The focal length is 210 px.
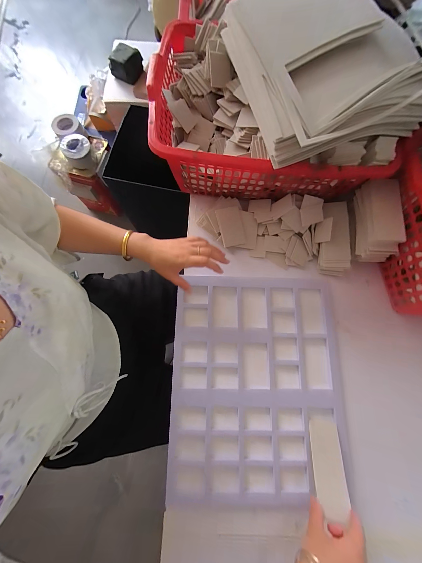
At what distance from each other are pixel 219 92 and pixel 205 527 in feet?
2.82

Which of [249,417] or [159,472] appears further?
[159,472]

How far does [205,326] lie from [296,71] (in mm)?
463

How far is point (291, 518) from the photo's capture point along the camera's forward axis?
37.4 centimetres

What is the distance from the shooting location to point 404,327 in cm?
48.7

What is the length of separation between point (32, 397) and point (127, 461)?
1.22 m

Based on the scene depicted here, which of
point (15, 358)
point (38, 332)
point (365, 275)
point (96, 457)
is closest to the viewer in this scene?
point (15, 358)

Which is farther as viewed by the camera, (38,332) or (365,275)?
(365,275)

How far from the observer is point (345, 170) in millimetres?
376

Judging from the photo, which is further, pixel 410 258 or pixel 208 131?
pixel 208 131

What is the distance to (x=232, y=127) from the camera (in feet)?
1.46

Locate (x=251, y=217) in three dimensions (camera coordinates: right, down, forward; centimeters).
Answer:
(9.7, -15.5, 49.7)

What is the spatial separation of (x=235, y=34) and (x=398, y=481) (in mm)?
906

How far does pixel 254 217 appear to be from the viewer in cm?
49.7

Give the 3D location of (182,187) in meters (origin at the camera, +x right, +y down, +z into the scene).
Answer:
(-0.070, -0.232, 0.505)

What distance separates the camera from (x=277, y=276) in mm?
479

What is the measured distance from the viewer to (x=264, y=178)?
16.66 inches

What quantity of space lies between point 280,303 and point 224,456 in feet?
1.05

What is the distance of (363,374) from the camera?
0.48 meters

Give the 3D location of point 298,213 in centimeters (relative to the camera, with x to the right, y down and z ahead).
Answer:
(19.4, -14.9, 45.5)

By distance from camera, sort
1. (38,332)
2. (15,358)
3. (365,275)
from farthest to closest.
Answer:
(365,275) → (38,332) → (15,358)

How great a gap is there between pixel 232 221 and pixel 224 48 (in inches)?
12.80

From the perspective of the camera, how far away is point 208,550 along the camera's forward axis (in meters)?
0.36
